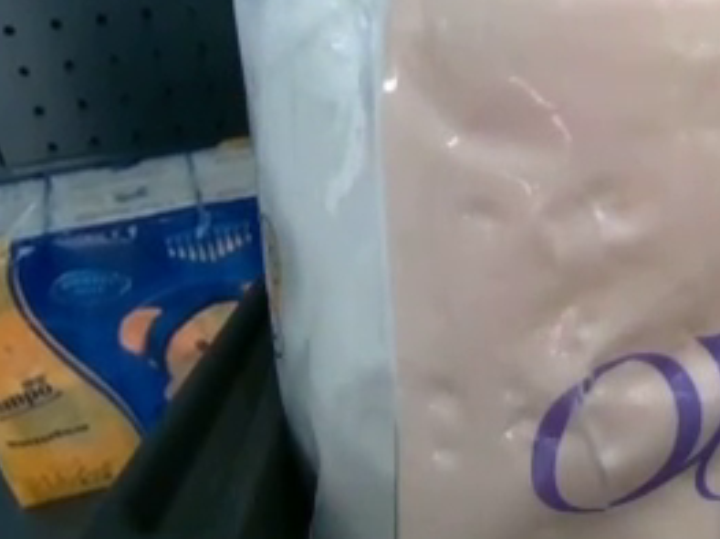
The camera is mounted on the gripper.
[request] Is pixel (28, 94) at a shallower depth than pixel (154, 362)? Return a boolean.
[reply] false
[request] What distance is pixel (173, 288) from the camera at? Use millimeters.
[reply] about 364mm
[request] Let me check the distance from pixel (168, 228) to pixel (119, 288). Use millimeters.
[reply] about 32mm
